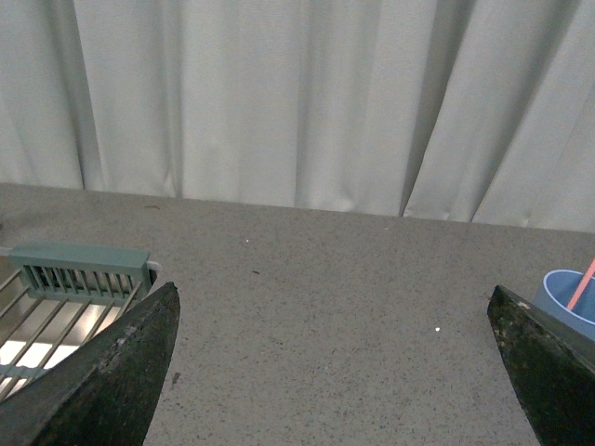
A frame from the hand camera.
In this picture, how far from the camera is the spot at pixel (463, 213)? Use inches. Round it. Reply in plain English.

The spot at pixel (463, 213) sits about 26 in away.

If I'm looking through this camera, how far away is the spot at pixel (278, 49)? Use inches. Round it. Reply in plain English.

The camera is 21 in from the spot at pixel (278, 49).

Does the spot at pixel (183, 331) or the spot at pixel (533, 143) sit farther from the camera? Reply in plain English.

I'd go with the spot at pixel (533, 143).

